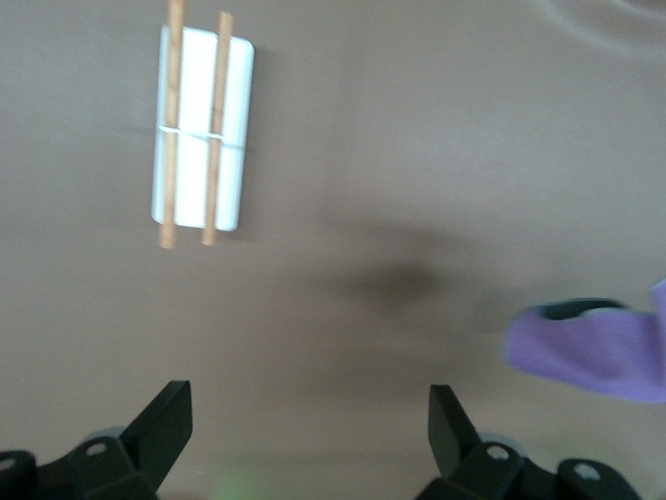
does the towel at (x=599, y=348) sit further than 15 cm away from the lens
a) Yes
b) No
a
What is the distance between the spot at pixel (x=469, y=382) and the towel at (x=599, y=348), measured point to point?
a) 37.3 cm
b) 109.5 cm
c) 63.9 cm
a
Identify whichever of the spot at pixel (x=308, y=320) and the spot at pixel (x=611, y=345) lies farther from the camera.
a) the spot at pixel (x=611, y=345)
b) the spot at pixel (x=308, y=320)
b
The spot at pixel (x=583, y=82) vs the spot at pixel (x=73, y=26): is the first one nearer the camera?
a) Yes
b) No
b
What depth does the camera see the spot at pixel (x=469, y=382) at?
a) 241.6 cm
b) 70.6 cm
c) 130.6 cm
b
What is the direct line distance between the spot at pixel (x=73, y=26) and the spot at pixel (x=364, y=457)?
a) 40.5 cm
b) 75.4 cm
b
